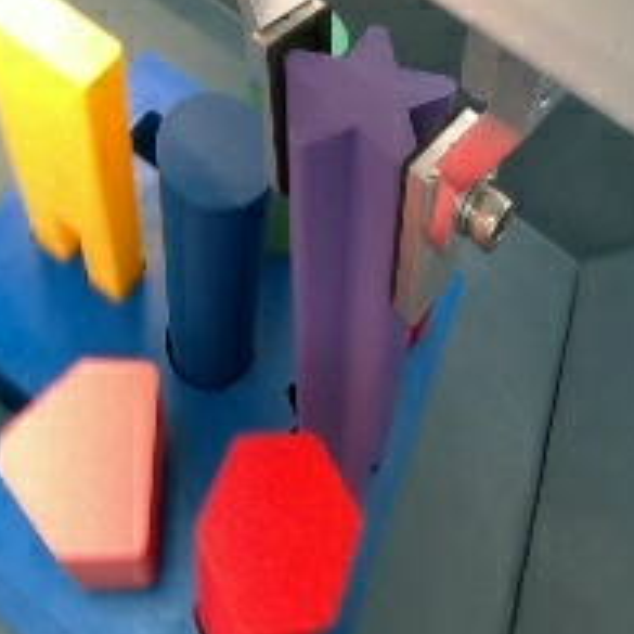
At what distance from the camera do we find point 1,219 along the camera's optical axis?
25.8cm

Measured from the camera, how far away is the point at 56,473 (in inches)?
6.62

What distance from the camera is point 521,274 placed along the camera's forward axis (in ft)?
1.259

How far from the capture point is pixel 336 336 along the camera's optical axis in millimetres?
163

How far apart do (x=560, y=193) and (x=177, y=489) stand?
1.056 feet

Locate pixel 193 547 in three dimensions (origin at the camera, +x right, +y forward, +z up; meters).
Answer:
(-0.052, 0.215, -0.073)

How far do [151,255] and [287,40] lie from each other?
160mm

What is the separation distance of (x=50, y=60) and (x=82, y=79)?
0.012 meters

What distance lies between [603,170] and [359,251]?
1.004 feet

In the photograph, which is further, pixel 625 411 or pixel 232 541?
pixel 625 411

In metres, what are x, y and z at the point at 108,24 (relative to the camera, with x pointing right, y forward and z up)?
(-0.162, 0.399, 0.171)

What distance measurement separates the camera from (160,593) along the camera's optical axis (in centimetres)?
20.6

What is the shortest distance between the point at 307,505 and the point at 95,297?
0.168 metres

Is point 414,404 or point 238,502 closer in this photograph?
point 238,502

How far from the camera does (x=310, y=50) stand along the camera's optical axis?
0.136 meters

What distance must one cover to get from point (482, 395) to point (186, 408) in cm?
19.6

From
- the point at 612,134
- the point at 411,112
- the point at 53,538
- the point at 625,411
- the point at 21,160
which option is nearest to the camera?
the point at 411,112

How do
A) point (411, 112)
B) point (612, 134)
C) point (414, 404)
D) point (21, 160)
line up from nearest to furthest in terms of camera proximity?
1. point (411, 112)
2. point (21, 160)
3. point (414, 404)
4. point (612, 134)

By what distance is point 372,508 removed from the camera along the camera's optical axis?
238 millimetres

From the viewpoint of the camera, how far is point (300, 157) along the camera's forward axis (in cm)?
11.8

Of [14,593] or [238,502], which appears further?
[14,593]

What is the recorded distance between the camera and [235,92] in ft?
1.309

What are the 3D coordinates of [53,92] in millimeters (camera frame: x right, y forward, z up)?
(-92, 178, 59)
